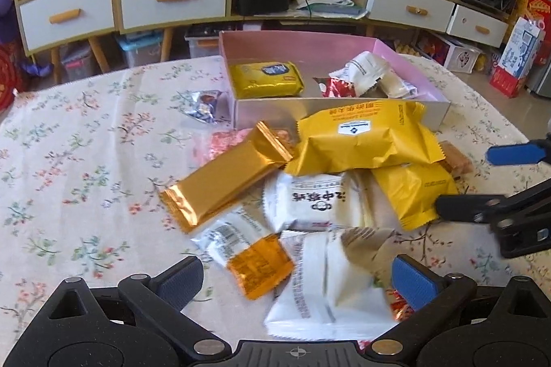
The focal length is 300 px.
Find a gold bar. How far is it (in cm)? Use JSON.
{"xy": [225, 176], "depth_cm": 22.8}
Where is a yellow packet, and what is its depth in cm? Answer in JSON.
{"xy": [268, 79], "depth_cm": 32.5}
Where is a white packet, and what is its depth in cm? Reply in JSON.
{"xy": [315, 202], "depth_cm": 22.7}
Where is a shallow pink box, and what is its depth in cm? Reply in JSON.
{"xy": [384, 48], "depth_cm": 42.9}
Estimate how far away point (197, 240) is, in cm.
20.5
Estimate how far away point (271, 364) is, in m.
0.055
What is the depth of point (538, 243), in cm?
11.3
